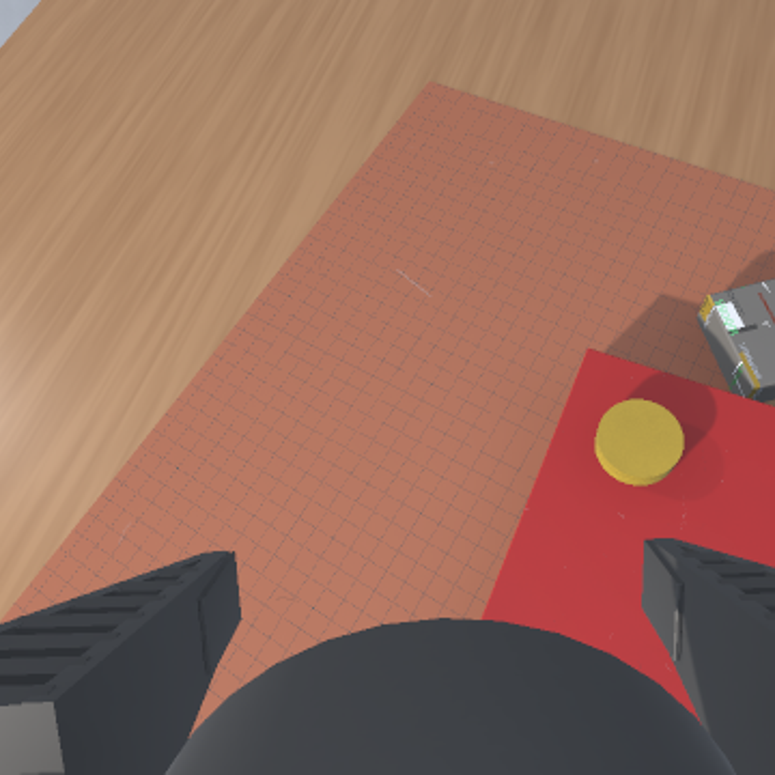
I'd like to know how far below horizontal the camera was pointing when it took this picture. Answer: approx. 62°
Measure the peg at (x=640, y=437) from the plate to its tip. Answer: approx. 9 mm
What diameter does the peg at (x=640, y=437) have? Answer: approx. 29 mm
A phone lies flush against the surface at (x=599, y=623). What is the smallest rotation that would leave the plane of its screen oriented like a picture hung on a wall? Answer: approx. 90°
